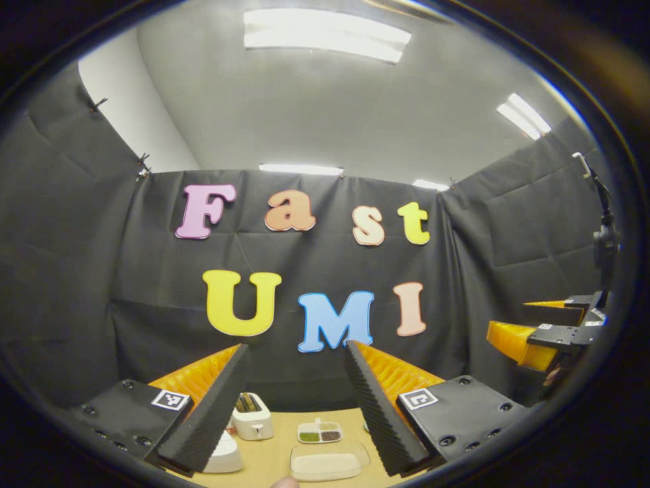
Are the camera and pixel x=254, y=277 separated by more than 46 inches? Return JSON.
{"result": false}
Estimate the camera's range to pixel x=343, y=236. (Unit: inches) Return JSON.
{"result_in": 42.0}
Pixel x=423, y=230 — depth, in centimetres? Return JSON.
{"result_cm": 117.8}
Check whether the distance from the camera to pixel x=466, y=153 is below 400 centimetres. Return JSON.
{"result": true}
